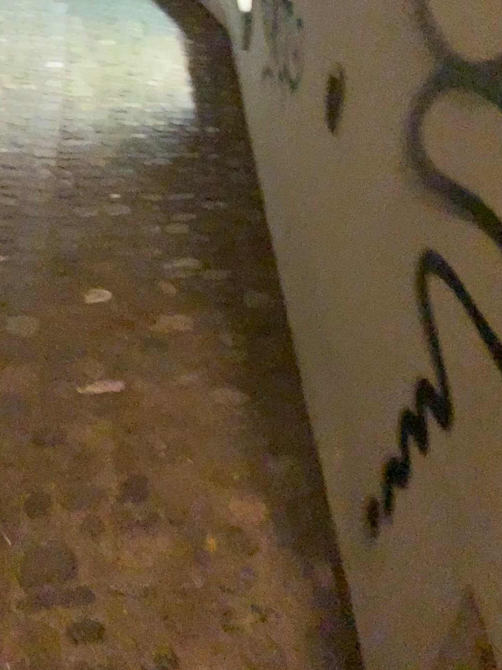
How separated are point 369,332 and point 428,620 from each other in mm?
533

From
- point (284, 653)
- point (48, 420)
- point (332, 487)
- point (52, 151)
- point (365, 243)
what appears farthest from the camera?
point (52, 151)

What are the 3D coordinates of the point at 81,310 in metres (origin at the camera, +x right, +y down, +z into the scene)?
(-0.46, -0.07, 2.13)

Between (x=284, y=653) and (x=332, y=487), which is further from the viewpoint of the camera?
(x=332, y=487)

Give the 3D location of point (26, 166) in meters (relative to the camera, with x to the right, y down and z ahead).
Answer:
(-0.83, -0.62, 2.89)

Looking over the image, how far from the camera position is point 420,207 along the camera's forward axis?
41.3 inches

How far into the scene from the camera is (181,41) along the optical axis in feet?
14.5

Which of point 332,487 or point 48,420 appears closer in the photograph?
point 332,487

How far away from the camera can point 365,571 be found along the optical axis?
137cm

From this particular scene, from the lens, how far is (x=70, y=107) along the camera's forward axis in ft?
11.3

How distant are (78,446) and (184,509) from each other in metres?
0.29

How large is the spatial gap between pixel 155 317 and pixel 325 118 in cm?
70

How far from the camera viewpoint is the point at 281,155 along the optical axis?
2.55m

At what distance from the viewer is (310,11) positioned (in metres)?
2.07

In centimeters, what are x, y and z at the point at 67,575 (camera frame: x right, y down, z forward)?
(-32, 42, 142)

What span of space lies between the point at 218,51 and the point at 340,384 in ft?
10.3

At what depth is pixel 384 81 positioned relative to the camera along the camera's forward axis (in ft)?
4.20

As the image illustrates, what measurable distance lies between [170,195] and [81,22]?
8.10 ft

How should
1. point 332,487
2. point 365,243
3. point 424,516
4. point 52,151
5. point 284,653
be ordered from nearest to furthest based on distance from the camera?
point 424,516 → point 284,653 → point 365,243 → point 332,487 → point 52,151

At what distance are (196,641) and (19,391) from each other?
2.53ft

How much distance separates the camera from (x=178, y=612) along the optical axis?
1.37 m

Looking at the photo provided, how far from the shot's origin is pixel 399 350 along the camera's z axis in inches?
45.8
